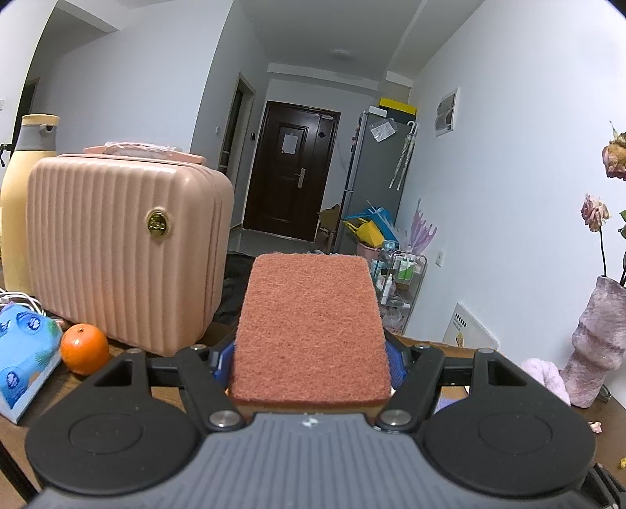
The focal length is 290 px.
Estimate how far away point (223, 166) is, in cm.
346.6
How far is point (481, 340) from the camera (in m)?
1.049
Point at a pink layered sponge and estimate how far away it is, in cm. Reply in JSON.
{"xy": [309, 345], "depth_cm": 11.7}
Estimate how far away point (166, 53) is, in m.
1.990
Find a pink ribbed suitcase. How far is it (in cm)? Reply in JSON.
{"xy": [129, 237], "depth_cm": 27.1}
